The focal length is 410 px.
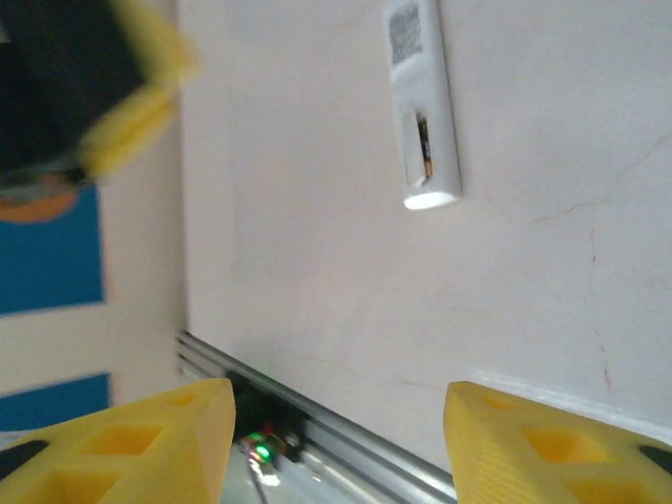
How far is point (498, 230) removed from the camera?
11.99 inches

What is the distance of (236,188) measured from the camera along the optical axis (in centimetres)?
59.9

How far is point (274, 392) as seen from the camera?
1.797 ft

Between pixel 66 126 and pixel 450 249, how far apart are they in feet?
0.893

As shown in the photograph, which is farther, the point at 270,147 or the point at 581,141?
the point at 270,147

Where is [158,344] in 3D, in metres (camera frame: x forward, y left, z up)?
(0.787, 0.337, -0.178)

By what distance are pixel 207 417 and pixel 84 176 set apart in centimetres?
20.0

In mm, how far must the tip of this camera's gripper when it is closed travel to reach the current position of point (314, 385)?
415

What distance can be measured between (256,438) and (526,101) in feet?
1.660

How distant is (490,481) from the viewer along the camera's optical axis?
2.66 inches

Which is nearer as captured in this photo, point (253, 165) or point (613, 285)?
point (613, 285)

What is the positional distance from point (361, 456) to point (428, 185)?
293mm

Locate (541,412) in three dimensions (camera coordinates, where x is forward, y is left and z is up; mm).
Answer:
(74, -37, -29)

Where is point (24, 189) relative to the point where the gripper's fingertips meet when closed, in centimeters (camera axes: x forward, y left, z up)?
(6.8, 12.4, 5.8)

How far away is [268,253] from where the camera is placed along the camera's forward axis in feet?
1.788

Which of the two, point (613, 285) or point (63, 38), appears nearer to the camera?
point (63, 38)

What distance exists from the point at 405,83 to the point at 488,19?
0.244 feet

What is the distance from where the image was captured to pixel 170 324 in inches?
31.58

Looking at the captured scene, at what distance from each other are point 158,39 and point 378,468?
1.355 ft

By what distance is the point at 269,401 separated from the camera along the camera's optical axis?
56.0 cm

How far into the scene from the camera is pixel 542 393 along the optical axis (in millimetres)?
287

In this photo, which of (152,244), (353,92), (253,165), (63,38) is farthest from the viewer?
(152,244)

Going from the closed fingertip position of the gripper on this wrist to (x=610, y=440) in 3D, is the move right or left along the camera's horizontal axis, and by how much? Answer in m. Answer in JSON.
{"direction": "right", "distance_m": 0.042}

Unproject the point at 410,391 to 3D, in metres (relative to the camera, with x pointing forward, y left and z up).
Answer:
(0.378, -0.070, -0.128)

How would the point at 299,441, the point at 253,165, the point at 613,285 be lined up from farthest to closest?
the point at 253,165 → the point at 299,441 → the point at 613,285

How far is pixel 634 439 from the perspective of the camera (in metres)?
0.065

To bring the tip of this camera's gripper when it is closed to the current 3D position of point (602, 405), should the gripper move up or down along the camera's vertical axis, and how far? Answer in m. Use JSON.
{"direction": "down", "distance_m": 0.064}
